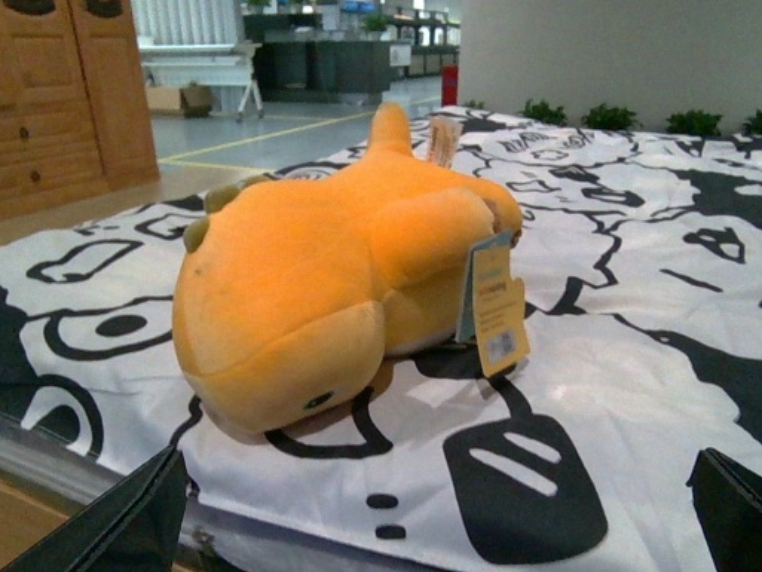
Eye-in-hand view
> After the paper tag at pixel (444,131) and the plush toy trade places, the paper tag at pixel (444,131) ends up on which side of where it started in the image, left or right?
Left.
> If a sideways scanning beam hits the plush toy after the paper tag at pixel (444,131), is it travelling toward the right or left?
Left.
